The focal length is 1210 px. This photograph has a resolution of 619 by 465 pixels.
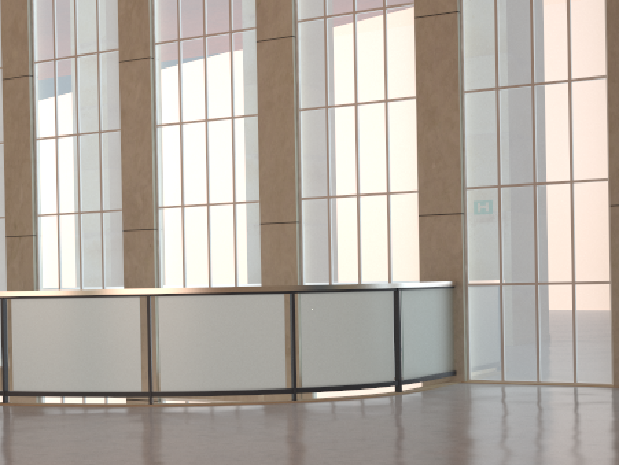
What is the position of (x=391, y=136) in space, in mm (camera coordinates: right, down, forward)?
(1463, -1725, 22308)

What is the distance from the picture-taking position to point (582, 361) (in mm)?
20563

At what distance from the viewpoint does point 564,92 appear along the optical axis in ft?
68.3

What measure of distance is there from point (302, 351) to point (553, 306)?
15.8ft

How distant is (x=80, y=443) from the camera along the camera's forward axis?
1384 centimetres

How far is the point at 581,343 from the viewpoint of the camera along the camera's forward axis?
2058cm

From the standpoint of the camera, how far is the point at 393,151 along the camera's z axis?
73.1ft

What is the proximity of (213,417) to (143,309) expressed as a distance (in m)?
8.60

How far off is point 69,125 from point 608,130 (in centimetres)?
1144

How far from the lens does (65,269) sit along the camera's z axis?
84.9 feet

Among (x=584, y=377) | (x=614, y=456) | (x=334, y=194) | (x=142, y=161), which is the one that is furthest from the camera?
(x=142, y=161)

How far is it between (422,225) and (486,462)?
32.6ft

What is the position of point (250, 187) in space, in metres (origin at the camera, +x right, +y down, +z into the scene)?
(-1.16, -0.88, 23.71)

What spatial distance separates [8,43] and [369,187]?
30.8 feet

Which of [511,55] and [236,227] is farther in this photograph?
[236,227]

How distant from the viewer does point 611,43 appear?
20357 mm

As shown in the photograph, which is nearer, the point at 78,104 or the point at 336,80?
the point at 336,80

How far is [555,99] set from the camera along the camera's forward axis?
68.6 ft

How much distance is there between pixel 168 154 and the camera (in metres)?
24.6

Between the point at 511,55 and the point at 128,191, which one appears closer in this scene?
the point at 511,55

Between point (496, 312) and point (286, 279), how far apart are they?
409 centimetres

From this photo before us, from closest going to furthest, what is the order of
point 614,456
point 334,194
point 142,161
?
point 614,456 → point 334,194 → point 142,161

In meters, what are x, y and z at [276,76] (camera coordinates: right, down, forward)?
(-0.64, -2.97, 23.30)
